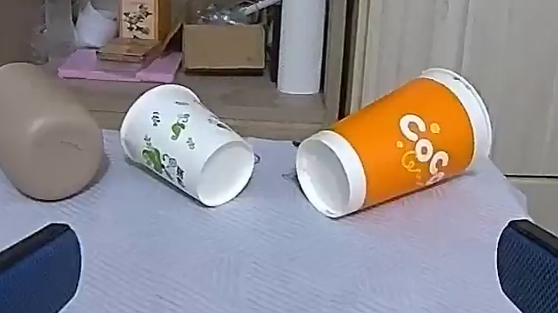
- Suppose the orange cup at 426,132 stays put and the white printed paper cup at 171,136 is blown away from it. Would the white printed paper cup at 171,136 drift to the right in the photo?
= no
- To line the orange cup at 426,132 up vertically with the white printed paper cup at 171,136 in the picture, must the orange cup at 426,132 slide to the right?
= no
